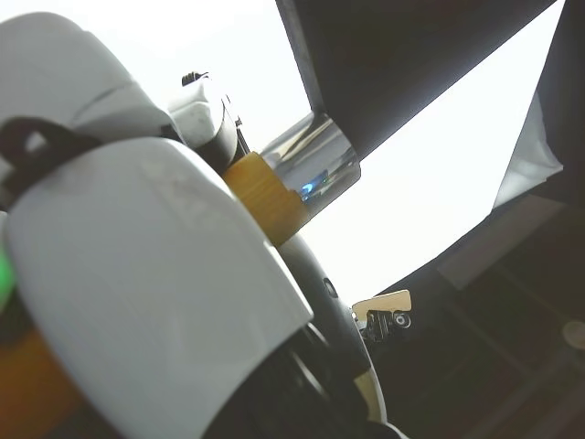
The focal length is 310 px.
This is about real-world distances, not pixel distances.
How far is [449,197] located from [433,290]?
167.0cm

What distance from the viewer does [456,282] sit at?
74.98 inches

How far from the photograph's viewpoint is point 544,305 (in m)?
1.718

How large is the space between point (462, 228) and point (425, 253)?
0.317ft

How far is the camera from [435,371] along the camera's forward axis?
190.3cm

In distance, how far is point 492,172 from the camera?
547 mm

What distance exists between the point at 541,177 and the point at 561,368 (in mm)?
1571

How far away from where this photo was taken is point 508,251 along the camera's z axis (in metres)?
1.867

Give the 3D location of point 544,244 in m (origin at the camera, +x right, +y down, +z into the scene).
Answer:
(1.464, -0.012, 1.797)

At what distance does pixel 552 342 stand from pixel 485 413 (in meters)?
0.548

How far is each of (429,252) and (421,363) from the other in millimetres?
1574

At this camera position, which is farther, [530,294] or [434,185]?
[530,294]

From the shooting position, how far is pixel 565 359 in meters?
1.591

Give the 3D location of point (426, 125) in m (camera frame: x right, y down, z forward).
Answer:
(0.159, -0.158, 0.390)

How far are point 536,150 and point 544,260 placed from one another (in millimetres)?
1624

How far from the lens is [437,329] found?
6.500ft

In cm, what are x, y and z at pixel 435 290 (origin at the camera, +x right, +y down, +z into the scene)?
(88.8, 29.6, 204.1)

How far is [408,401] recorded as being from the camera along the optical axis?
191.2cm

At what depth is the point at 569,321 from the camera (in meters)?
1.640

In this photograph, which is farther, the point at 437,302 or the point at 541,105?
the point at 437,302
